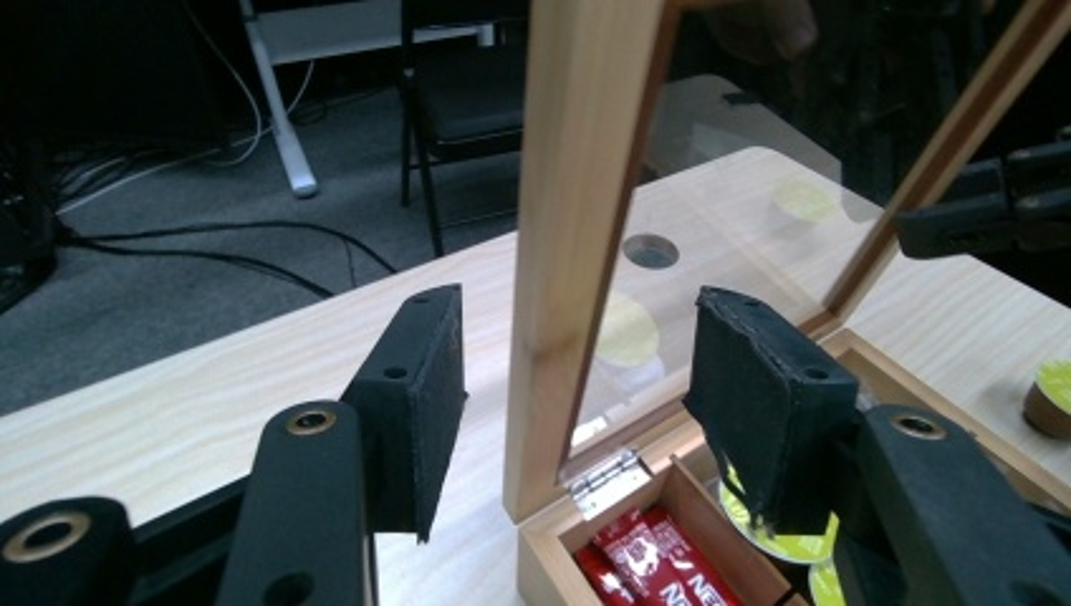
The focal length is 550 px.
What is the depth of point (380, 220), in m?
1.565
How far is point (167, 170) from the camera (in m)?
1.722
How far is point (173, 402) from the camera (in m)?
0.360
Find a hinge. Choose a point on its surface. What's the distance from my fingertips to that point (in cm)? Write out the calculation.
Where the fingertips would meet: at (585, 334), depth ≈ 11.2 cm
Hinge: at (620, 473), depth ≈ 25.3 cm
Ahead = object depth - fingertip depth = 25.3 - 11.2 = 14.1 cm
Right of the fingertips ≈ 3.0 cm
Down from the fingertips ≈ 7.3 cm
Distance = √(ahead² + right² + down²) = √(14.1² + 3.0² + 7.3²) = 16.2 cm
